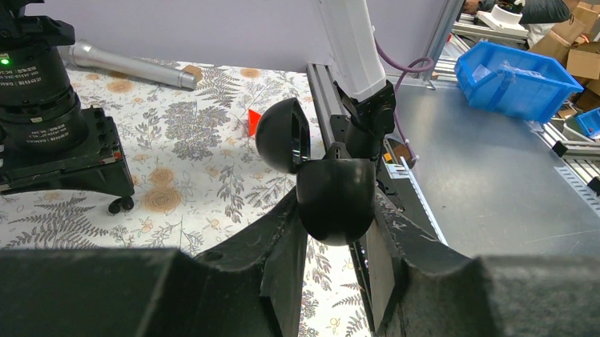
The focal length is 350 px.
### Tell me how far it is between the blue bin at x=517, y=83 and the floral cloth at x=208, y=187. In m, please.
They're about 0.671 m apart.

### closer one? the blue bin at x=517, y=83 / the floral cloth
The floral cloth is nearer.

### What is the length of the blue bin at x=517, y=83 at its widest or tallest, whichever is longer in m?
Looks like 0.265 m.

